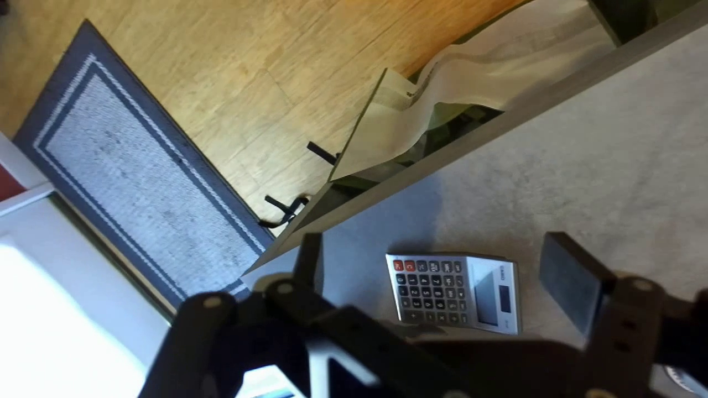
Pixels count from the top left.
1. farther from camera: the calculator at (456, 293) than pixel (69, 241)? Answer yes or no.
no
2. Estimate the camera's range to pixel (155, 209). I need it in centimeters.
approximately 168.4 cm
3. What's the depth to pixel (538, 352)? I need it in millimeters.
approximately 92 mm
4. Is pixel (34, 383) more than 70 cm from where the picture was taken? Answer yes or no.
yes
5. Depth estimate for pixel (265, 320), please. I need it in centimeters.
approximately 11.1 cm
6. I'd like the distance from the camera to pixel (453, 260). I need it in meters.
approximately 0.443 m
